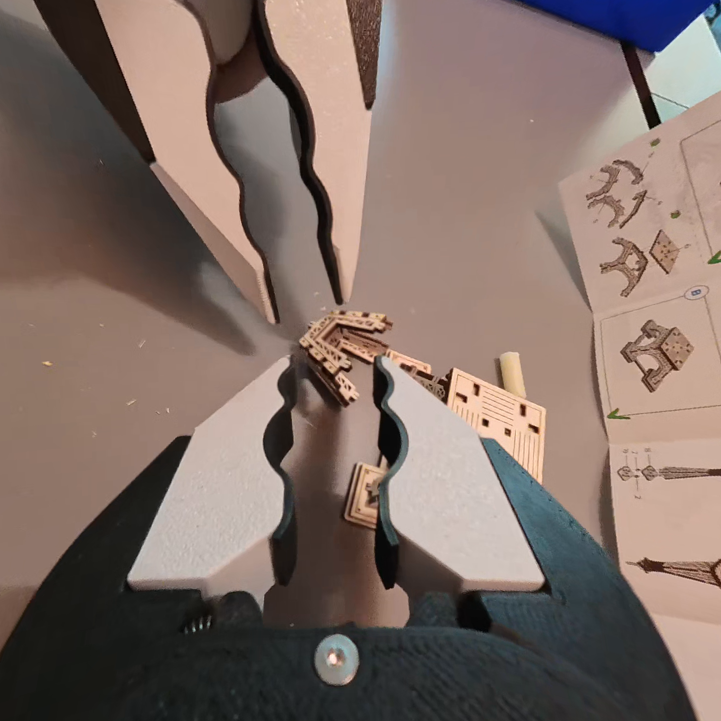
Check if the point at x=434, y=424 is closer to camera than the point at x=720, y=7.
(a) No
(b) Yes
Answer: b
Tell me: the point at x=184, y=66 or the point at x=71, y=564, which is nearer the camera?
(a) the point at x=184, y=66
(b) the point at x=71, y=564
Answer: b
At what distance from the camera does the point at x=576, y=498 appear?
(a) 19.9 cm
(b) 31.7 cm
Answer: a
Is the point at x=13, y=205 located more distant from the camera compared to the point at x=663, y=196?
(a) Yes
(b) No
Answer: b
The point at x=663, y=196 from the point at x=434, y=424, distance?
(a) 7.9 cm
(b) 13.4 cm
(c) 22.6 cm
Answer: c
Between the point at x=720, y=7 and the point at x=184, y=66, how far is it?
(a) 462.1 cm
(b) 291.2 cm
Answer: a
